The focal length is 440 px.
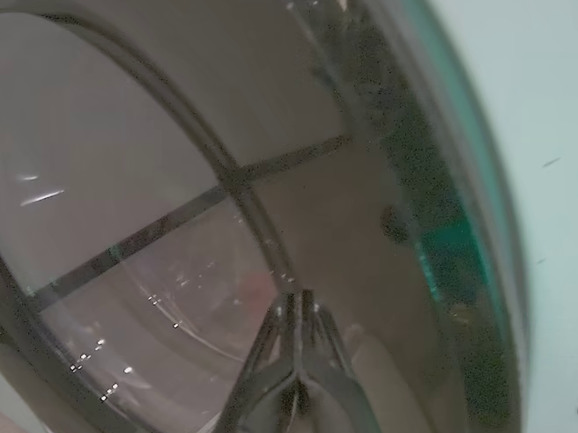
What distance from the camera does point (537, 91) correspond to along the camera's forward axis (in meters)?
0.103

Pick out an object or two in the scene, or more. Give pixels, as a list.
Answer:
- washing machine door (111, 209)

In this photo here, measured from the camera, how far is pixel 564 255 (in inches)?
4.48

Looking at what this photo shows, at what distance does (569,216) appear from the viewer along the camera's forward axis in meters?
0.111

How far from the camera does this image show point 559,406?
13.3cm

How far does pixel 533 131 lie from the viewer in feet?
0.349

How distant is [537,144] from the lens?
107 mm
